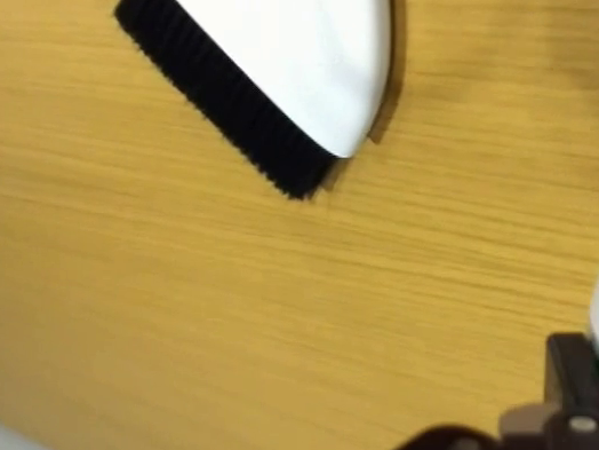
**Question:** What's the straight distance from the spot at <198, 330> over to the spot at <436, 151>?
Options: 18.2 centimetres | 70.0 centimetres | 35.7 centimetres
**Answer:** 35.7 centimetres

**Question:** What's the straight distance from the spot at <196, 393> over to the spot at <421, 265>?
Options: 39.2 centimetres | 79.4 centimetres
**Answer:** 39.2 centimetres

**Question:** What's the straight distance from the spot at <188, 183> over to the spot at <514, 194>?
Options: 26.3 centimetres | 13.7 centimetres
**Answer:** 26.3 centimetres

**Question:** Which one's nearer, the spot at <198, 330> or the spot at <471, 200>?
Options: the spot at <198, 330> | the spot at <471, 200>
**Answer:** the spot at <471, 200>

